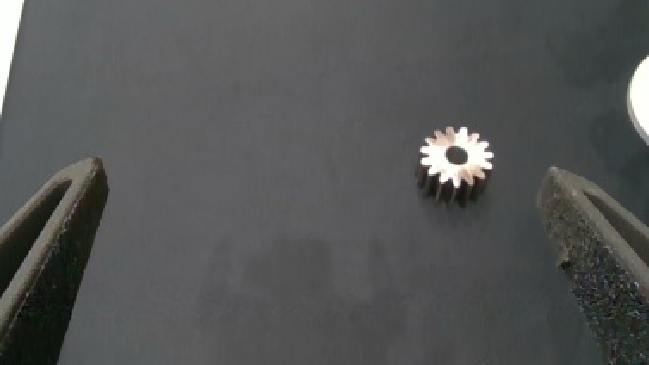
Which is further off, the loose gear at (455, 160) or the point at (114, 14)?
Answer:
point at (114, 14)
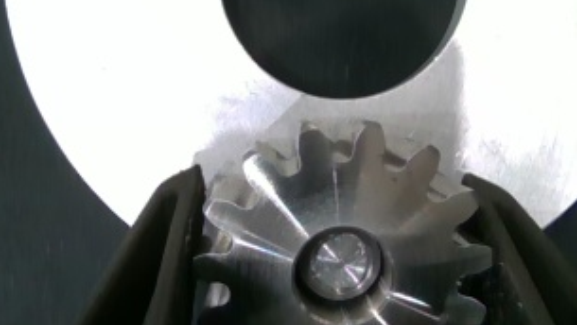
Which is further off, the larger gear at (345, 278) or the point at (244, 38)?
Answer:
point at (244, 38)
